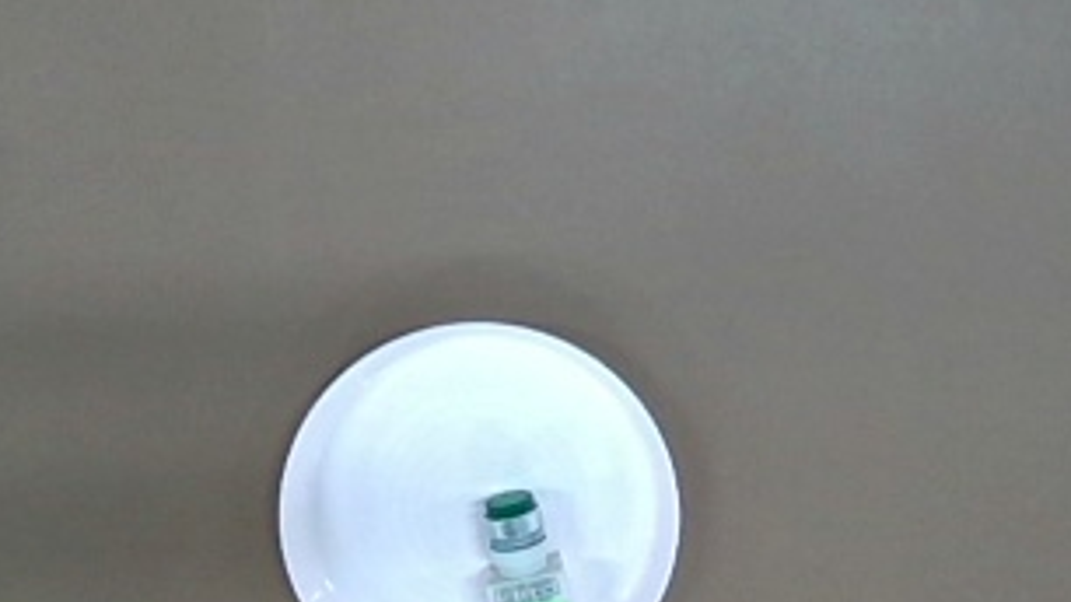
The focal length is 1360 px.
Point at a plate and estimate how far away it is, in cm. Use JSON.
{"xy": [467, 411], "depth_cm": 63.1}
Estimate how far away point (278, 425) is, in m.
0.64
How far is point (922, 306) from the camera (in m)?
0.63
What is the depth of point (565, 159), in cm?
62.1
